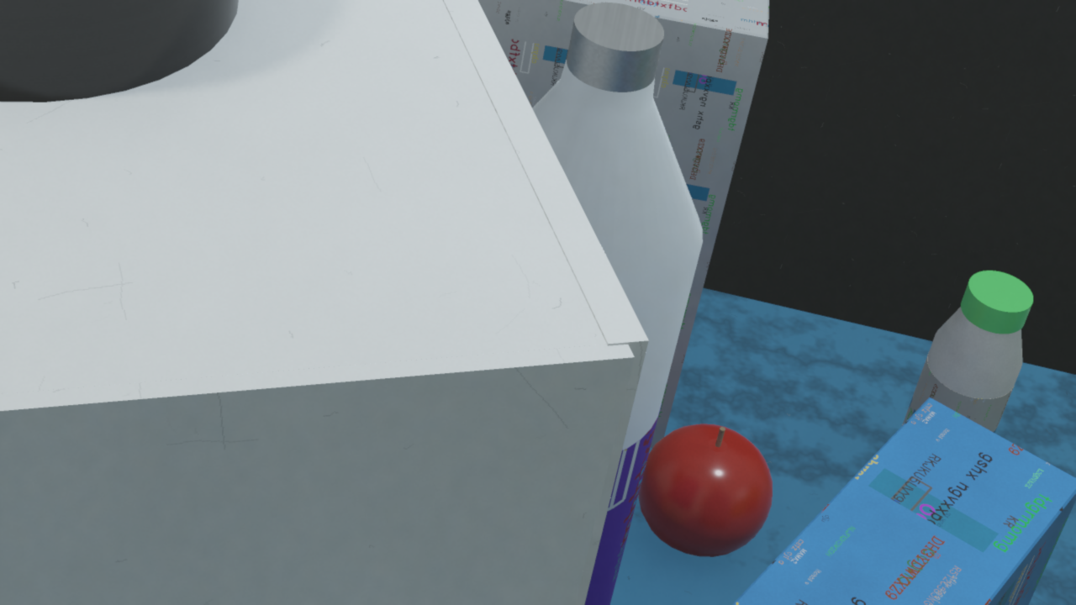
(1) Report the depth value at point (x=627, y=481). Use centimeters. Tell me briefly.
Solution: Close to 73.0 cm.
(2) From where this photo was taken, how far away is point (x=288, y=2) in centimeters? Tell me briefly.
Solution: Close to 42.0 cm.
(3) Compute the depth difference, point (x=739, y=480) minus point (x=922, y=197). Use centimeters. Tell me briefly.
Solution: Close to -49.4 cm.
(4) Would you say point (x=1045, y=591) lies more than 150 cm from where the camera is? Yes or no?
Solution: no
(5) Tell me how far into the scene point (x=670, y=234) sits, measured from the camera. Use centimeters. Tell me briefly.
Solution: I'd say 66.3 cm.
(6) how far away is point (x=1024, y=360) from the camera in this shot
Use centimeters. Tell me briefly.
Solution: Depth: 142.4 cm.
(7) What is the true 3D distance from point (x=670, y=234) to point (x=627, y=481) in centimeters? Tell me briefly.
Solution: 11.3 cm
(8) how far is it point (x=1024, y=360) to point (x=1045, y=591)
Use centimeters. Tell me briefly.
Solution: 53.5 cm
